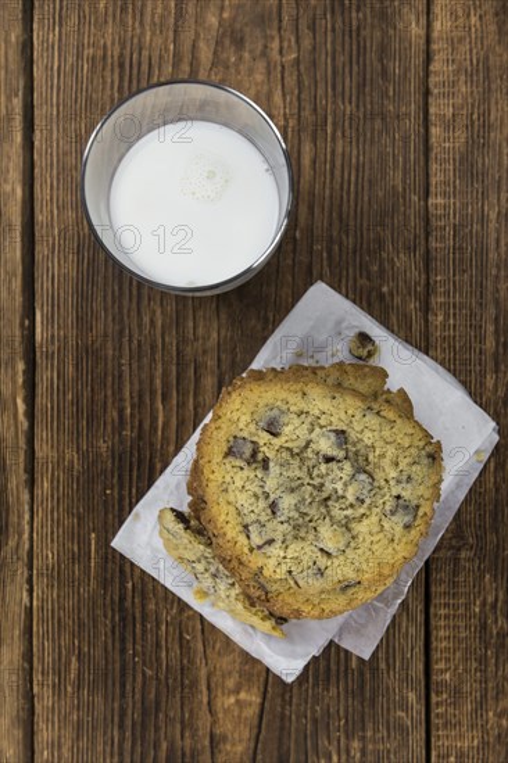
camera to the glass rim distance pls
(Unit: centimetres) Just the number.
49.6
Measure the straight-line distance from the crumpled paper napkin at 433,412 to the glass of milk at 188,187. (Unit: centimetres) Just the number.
12.8
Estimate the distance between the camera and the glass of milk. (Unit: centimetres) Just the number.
50.0
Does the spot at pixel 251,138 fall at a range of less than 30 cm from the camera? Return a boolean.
false
